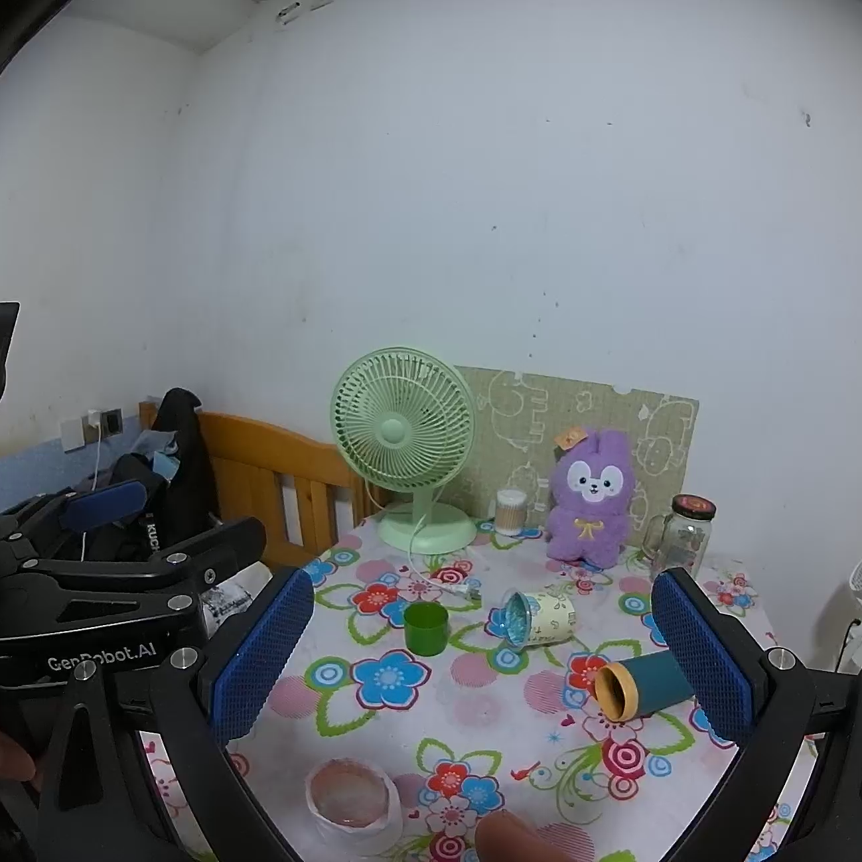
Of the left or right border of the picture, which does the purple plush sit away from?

left

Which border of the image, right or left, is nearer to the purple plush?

right

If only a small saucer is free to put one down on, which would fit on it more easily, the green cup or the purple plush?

the green cup

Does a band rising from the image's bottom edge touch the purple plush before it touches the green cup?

no

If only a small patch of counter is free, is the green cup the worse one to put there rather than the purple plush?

no

